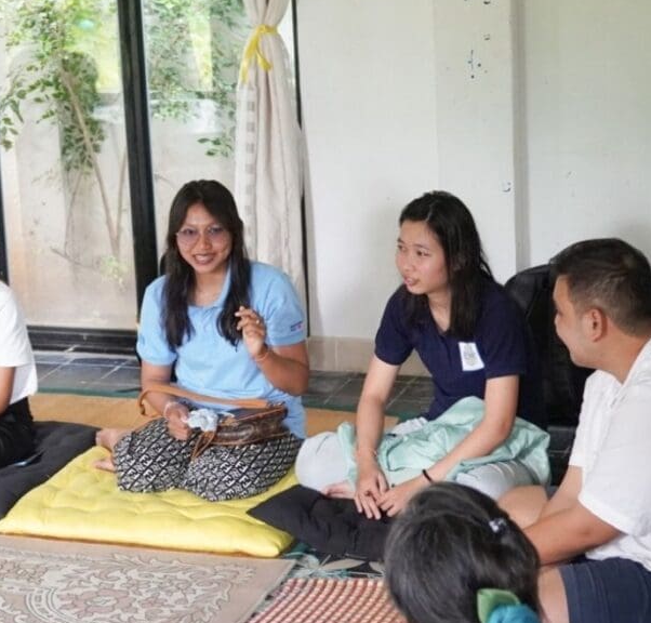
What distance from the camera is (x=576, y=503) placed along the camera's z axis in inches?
108

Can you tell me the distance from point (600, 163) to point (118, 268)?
74.1 inches

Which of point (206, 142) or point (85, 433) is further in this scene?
point (206, 142)

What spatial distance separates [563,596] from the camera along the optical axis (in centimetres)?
271

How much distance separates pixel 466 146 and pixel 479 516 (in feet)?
11.1

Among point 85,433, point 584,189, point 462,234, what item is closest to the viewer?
point 462,234

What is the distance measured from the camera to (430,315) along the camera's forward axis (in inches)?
145

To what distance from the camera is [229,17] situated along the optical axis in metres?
5.42

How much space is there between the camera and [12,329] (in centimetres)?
403

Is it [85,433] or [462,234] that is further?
[85,433]

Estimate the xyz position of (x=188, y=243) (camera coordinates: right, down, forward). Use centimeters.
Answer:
(-35, -17, 387)

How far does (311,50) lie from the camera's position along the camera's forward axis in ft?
17.4

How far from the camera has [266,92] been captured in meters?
5.25

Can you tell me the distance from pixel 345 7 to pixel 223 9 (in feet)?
1.57

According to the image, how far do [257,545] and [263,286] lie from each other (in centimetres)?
74

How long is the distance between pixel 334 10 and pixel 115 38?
875 mm

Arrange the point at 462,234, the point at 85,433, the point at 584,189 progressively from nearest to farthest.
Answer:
the point at 462,234 → the point at 85,433 → the point at 584,189

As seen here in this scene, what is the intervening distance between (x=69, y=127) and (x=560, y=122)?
1.85m

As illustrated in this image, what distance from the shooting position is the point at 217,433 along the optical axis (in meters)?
3.88

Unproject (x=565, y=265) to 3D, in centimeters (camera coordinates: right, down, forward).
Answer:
(43, -8, 275)

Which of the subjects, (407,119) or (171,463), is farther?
(407,119)

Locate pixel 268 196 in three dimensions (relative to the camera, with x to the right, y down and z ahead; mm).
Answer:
(-198, -400, 5280)

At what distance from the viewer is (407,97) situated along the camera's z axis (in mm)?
5204
